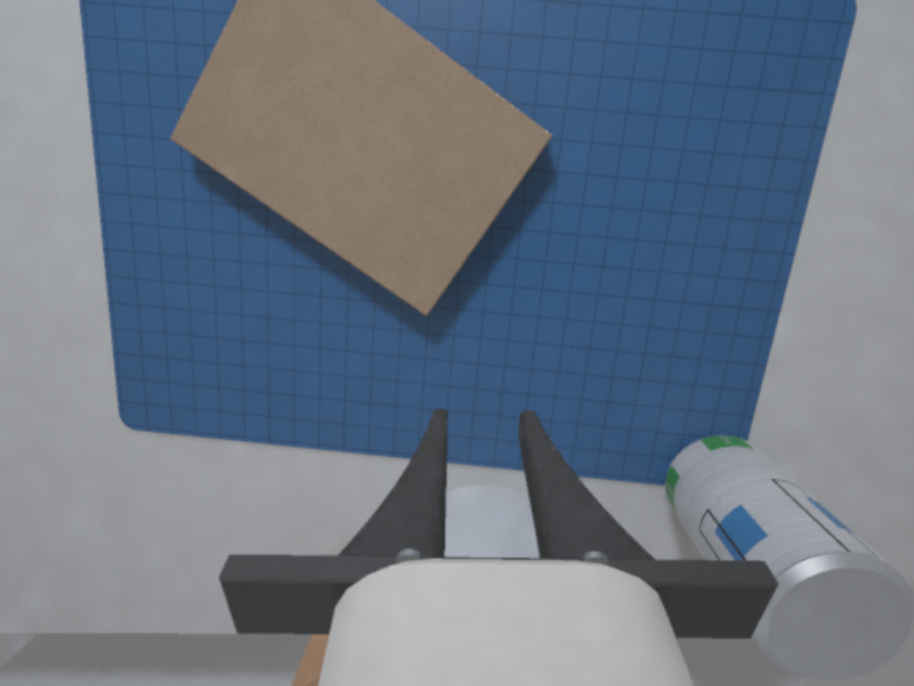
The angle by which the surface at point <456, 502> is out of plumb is 2 deg.
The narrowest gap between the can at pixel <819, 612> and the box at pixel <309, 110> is 18.3 cm.
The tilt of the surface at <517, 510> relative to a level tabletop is 88 deg.
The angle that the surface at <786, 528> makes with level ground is 90 deg.
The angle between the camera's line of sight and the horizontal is 75 deg.
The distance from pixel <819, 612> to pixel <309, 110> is 33.7 cm.
